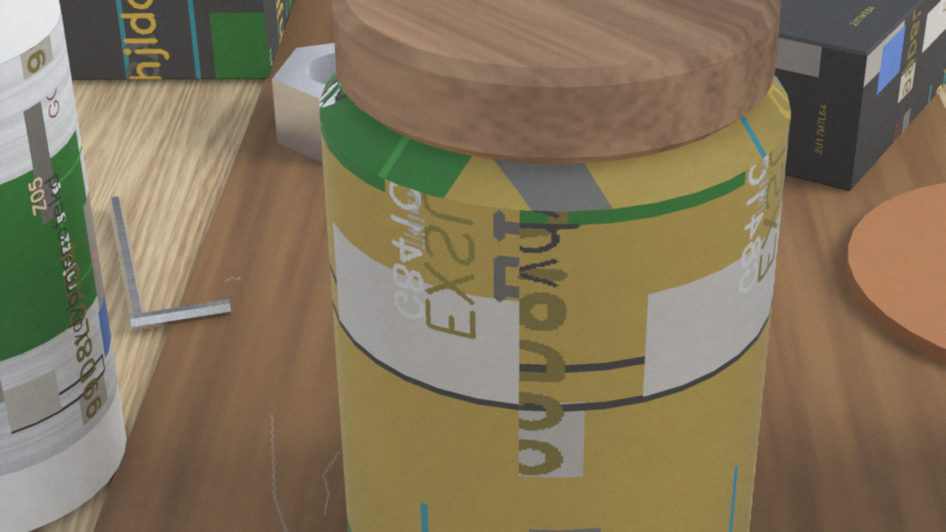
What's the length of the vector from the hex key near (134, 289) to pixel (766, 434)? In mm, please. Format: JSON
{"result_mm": 155}

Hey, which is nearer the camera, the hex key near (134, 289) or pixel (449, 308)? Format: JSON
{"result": "pixel (449, 308)"}

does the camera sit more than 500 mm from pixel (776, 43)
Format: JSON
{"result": false}

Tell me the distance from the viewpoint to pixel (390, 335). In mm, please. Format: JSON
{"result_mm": 253}

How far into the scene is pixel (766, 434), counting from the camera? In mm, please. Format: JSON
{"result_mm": 342}

